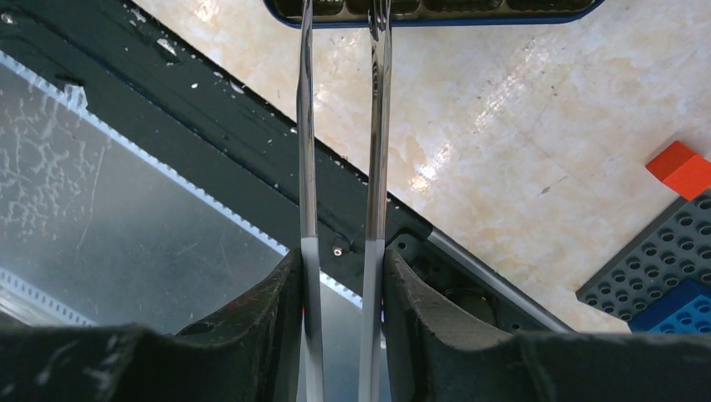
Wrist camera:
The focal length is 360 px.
Q: distance from camera to the black rail at x=251, y=167?
A: 338 millimetres.
Q: Estimate depth: the point at x=191, y=238.
A: 399 millimetres.
Q: Quick one: depth of the point at x=151, y=223?
A: 401 millimetres.
Q: Depth estimate for the point at x=375, y=201, please.
A: 133 millimetres.
Q: So how far away from us is the point at x=398, y=292 in this picture?
A: 97 millimetres.
